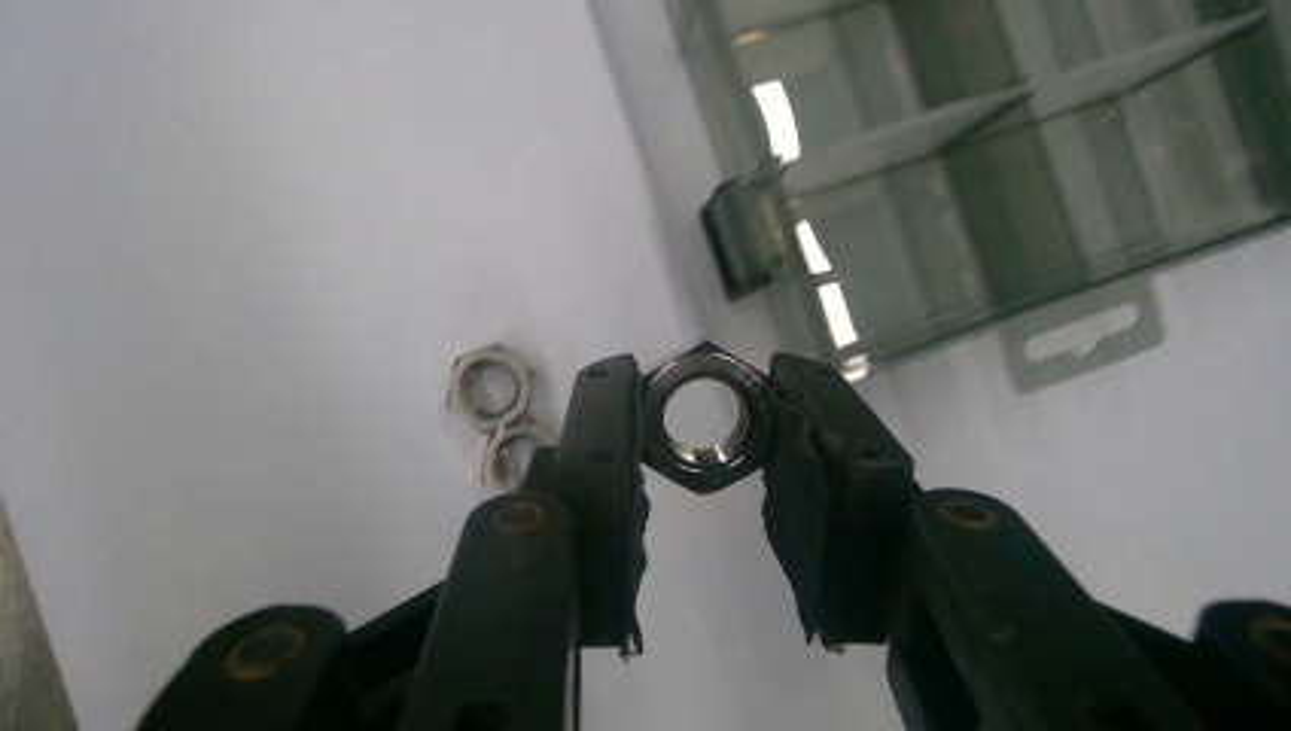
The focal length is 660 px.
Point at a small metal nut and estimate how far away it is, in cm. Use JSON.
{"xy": [491, 357], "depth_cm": 17.0}
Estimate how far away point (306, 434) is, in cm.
17.3
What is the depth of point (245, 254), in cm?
17.3
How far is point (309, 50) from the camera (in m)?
0.176
